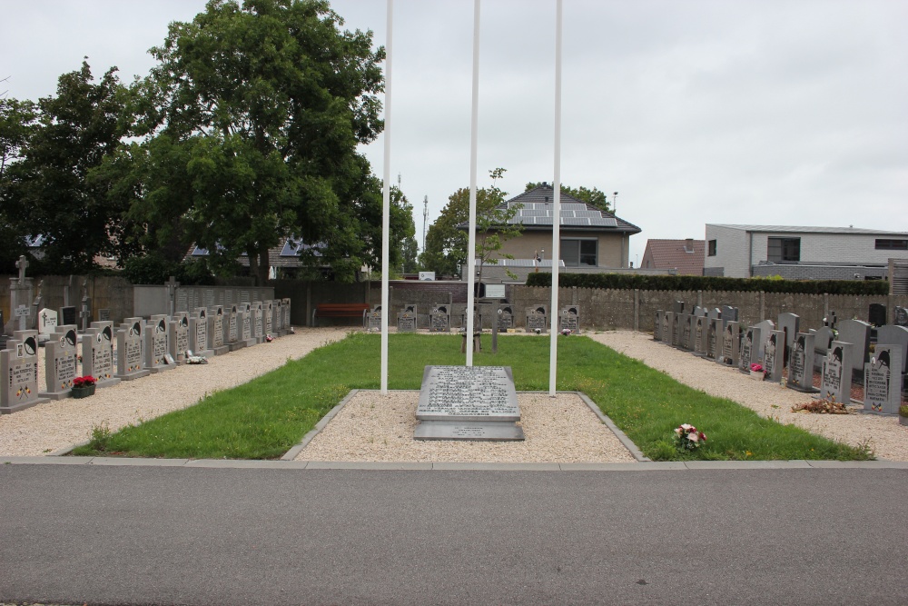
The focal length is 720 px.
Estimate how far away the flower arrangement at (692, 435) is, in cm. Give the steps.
Edges: (674, 437), (706, 437)
Physical size: about 32.8 cm
Size in the image = 706 - 674 = 32 px
Distance from the camera = focal length * physical size / size in the image = 720 * 32.8 / 32 = 738.0 cm
